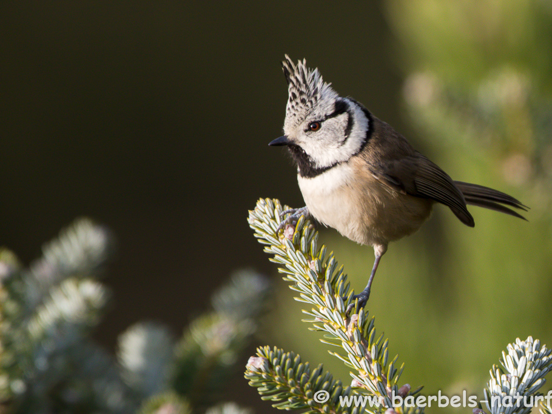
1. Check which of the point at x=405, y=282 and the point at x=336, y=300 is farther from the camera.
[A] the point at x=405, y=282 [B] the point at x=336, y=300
A
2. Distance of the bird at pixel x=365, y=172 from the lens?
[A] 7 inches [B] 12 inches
B
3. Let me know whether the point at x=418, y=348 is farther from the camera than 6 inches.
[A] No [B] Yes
B
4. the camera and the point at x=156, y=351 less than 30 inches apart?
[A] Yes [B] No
A
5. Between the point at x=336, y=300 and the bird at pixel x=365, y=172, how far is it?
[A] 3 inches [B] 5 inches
A
